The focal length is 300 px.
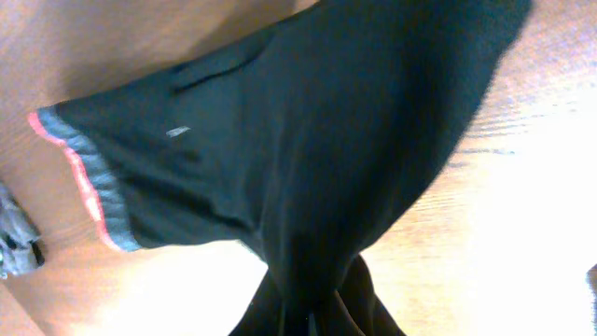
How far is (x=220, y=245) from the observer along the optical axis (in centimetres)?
35.5

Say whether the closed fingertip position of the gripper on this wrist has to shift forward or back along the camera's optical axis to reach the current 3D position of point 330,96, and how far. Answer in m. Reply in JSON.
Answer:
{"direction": "forward", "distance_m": 0.114}

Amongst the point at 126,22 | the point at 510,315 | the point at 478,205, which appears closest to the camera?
the point at 478,205

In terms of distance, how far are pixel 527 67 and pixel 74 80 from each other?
16.86 inches

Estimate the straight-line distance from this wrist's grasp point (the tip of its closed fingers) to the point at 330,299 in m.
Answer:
0.03

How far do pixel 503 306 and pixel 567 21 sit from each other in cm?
20.1

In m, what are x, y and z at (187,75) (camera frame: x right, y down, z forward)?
(-0.094, -0.080, 0.263)

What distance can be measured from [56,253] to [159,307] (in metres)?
0.28

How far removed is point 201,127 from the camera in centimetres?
28.4

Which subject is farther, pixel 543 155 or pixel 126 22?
pixel 126 22

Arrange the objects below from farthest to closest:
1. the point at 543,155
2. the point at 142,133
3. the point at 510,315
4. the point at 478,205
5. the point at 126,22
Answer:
the point at 142,133 > the point at 126,22 > the point at 510,315 > the point at 478,205 > the point at 543,155

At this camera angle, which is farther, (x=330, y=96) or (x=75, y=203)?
(x=75, y=203)

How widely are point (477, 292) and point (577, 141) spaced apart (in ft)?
0.44

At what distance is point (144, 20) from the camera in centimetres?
26.9

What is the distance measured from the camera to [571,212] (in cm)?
18.8

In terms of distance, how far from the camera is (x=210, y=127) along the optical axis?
27.9cm

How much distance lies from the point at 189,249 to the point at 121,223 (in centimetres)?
9.3

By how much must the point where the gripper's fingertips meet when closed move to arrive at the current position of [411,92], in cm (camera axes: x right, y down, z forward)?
(7.4, -8.2, 9.8)

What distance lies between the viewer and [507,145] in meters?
0.19

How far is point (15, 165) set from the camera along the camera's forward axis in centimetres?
50.8

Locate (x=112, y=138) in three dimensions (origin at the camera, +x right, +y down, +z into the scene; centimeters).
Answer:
(-20.9, -3.2, 34.2)

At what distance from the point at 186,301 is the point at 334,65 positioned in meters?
0.41

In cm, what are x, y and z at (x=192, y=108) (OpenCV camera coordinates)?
(-9.4, -5.3, 27.7)

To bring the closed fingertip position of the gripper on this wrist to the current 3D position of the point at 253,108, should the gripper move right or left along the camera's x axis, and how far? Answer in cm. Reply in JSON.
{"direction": "left", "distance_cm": 3.5}

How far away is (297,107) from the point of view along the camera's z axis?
22.3 centimetres

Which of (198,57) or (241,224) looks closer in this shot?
(198,57)

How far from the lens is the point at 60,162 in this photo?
0.44m
